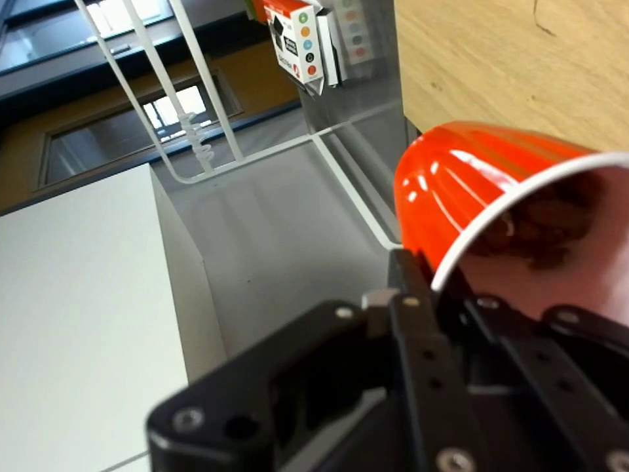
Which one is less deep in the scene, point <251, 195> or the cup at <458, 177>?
the cup at <458, 177>

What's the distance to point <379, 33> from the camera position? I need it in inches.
about 32.1 in

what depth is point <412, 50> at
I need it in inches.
about 26.8 in

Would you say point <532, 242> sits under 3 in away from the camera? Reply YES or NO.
NO

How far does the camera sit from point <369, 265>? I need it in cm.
about 123.4 cm

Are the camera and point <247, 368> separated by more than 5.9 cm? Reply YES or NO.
YES

